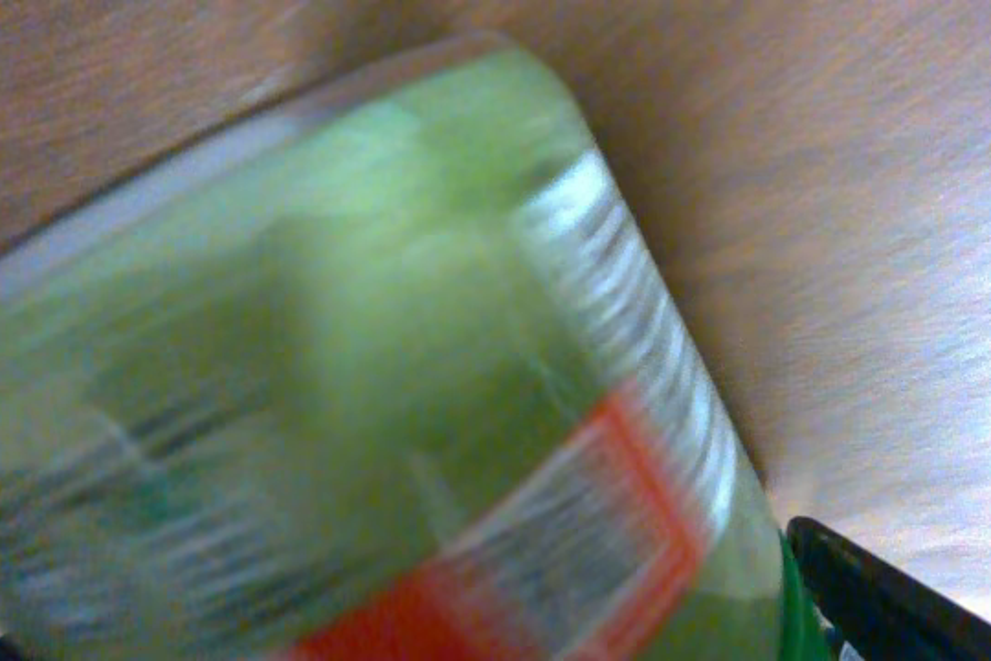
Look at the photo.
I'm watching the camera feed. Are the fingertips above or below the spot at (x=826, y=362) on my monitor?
The fingertips appear below the spot at (x=826, y=362) in the photo.
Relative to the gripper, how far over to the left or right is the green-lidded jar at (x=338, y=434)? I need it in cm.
Roughly 2.8 centimeters to the left.
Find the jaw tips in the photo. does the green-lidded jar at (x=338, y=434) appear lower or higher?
The green-lidded jar at (x=338, y=434) is higher in the photo.
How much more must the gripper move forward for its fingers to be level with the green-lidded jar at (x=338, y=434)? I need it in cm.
That'd be 0.8 centimeters.
